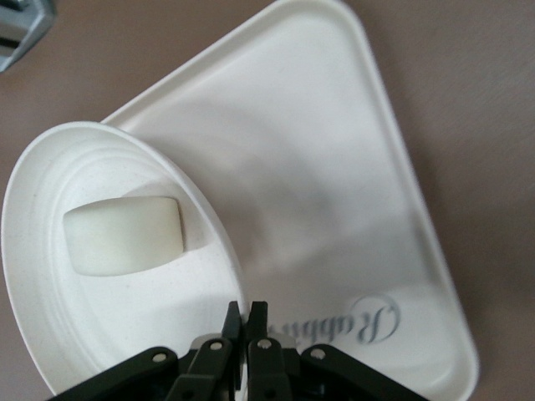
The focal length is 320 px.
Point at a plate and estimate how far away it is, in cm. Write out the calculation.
Location: (277, 121)
Opposite edges: (212, 46), (476, 377)
Span in pixels = √((476 - 212)² + (377 - 46)²) = 423 px
Real span ≈ 22.1 cm
Distance from the camera = focal length · real span / span in pixels = 320 · 22.1 / 423 = 16.7 cm
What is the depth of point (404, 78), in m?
0.155
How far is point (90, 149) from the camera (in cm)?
18.4
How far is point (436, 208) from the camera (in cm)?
15.9
